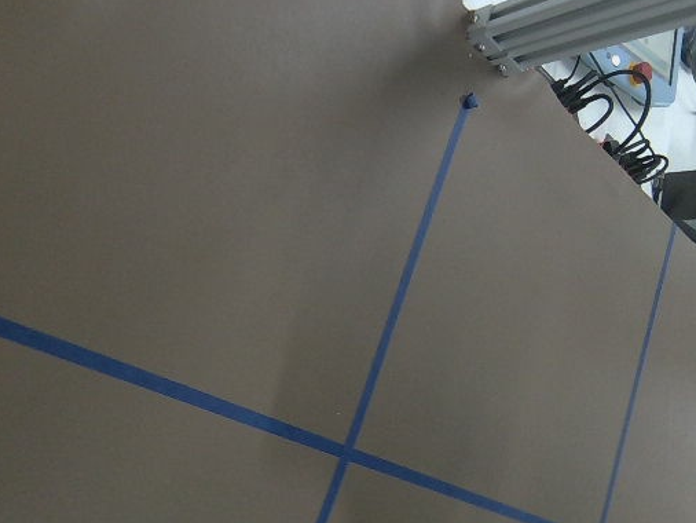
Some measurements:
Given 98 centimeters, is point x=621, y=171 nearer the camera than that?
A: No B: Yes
B: Yes
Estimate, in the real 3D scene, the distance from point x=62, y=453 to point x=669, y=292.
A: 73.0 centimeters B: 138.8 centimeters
A: 73.0 centimeters
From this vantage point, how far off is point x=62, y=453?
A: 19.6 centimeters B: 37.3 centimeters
B: 37.3 centimeters
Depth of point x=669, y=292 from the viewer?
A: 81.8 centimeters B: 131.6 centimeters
A: 81.8 centimeters
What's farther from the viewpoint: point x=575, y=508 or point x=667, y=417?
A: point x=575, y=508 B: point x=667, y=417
B: point x=667, y=417
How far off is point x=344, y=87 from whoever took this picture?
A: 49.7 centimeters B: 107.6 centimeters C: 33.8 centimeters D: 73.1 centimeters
A: 49.7 centimeters
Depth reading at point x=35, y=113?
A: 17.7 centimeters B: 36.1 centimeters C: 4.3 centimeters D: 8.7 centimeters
B: 36.1 centimeters
